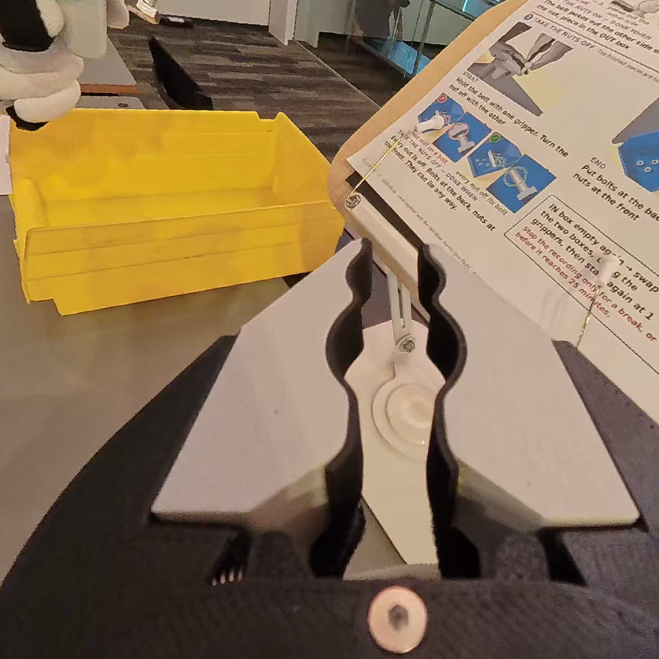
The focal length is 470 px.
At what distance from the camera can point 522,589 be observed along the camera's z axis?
5.2cm

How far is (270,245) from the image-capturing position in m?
0.490

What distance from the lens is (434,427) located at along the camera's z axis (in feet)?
0.252

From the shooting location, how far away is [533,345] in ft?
0.291

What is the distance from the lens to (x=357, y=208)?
0.328 meters

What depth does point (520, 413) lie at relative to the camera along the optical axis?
7.6 cm

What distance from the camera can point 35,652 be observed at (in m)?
0.058

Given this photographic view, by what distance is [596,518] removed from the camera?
0.200 feet
